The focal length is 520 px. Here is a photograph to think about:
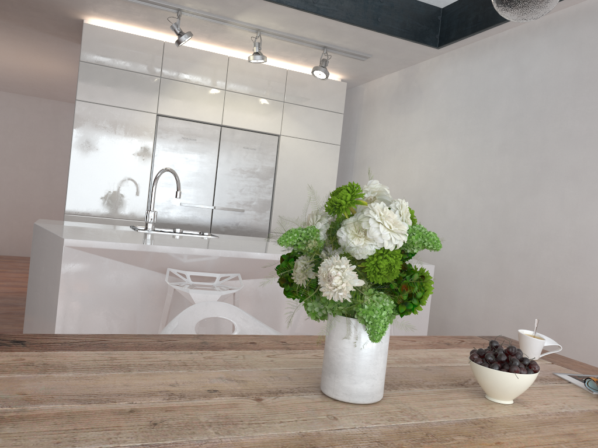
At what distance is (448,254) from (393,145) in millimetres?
1264

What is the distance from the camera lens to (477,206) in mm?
3643

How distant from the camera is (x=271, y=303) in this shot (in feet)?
9.54

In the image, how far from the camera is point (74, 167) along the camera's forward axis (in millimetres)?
4151

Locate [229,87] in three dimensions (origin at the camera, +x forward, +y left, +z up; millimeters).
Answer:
(4613, 622, 1220)

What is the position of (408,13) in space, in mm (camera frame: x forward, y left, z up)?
(3882, -821, 1578)

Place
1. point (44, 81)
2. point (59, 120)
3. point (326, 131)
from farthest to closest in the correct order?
point (59, 120) → point (44, 81) → point (326, 131)

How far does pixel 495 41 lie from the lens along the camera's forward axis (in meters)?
3.63

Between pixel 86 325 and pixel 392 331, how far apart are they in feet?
5.01

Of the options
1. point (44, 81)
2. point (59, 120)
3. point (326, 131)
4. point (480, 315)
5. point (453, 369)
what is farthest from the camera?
point (59, 120)

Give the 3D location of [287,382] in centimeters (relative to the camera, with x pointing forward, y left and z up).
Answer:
(111, 3, -34)

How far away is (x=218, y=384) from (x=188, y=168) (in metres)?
3.66

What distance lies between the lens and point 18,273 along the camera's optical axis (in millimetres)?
6526

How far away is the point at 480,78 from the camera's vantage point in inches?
147

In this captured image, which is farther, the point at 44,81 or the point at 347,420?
the point at 44,81

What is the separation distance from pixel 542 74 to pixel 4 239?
7.82 metres

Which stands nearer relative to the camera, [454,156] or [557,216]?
[557,216]

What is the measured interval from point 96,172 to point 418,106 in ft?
8.97

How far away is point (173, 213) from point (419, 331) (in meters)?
2.36

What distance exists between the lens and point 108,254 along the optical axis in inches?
98.2

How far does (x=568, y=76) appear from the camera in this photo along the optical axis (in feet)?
10.0

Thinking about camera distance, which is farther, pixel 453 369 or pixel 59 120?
pixel 59 120

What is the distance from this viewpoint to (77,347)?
3.91ft
